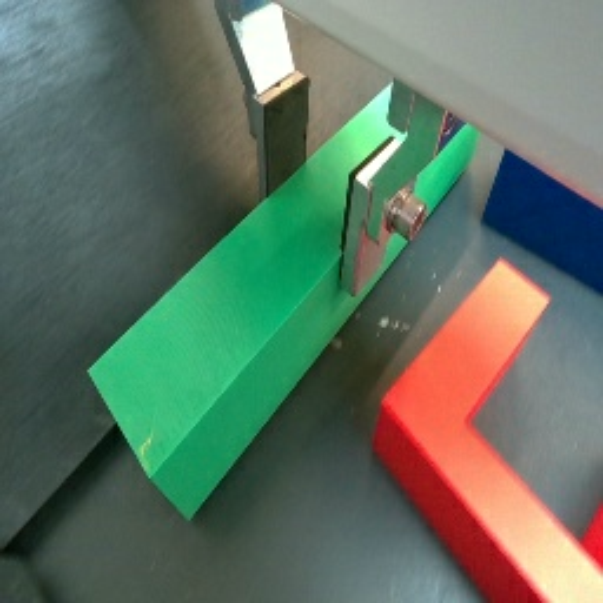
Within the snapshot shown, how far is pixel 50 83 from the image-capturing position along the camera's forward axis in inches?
5.43

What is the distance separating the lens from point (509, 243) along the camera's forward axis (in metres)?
0.185

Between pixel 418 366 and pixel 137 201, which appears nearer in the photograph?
pixel 418 366

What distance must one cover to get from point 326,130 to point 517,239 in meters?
0.106

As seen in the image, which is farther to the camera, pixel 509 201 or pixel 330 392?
pixel 509 201

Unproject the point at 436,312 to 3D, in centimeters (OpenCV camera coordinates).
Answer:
(6.5, 0.3, 16.9)

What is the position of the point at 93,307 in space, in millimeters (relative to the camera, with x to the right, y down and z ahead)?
(-77, 1, 141)

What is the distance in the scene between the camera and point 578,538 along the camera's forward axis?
124 mm

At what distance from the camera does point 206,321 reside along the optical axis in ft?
0.386

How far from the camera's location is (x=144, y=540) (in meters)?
0.131

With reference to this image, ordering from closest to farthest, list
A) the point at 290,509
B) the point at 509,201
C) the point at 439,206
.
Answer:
the point at 290,509
the point at 509,201
the point at 439,206

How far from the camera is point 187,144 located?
0.161m

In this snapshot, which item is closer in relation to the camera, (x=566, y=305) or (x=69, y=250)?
(x=69, y=250)

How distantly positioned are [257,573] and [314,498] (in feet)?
0.089

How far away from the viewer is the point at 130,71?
5.97 inches

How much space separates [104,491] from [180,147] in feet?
0.358

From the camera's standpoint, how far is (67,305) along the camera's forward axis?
13.7cm

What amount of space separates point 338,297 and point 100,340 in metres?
0.093

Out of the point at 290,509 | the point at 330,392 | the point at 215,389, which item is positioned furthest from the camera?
the point at 330,392

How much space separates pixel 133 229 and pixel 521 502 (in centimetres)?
15.1

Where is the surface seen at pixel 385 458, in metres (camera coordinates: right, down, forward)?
(0.033, 0.043, 0.136)

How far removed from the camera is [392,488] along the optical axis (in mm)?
134

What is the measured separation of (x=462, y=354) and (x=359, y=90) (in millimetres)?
139
